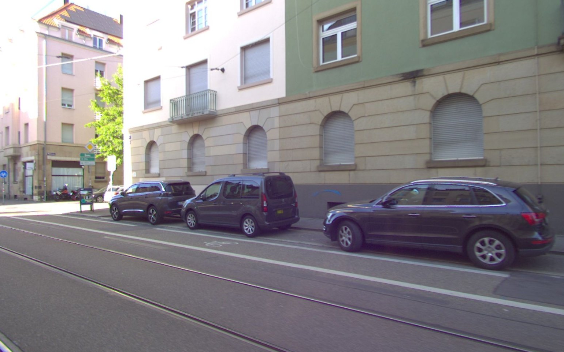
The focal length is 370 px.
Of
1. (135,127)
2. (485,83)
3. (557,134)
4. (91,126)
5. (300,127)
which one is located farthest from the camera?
(91,126)

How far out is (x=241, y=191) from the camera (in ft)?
35.2

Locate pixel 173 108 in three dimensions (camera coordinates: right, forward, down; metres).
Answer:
(-5.71, 18.91, -3.43)

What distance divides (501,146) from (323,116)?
5.67 meters

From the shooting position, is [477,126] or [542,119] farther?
[477,126]

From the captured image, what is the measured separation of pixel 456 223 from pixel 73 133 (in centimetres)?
3580

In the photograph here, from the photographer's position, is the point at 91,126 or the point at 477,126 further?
the point at 91,126

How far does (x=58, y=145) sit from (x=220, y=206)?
2873 cm

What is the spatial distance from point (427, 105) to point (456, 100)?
2.62ft

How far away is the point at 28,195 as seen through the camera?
33354 mm

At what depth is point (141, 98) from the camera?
21.0m

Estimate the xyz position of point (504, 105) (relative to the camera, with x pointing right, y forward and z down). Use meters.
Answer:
(5.95, 10.24, -1.83)

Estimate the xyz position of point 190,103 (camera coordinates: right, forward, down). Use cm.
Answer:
(-468, 1851, -366)

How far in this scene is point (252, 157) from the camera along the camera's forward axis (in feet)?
52.9

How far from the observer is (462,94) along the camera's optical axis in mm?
11135

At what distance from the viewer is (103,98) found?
3107 centimetres

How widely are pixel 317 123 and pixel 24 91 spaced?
33.0 metres

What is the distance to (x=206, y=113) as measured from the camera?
16799 mm

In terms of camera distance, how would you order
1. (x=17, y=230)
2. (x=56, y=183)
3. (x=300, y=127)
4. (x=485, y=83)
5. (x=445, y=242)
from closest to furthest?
(x=445, y=242) < (x=485, y=83) < (x=17, y=230) < (x=300, y=127) < (x=56, y=183)

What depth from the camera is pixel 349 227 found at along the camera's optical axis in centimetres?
845

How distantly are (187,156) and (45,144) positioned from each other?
21.3 m

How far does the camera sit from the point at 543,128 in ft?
32.0

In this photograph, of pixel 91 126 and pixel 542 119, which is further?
pixel 91 126
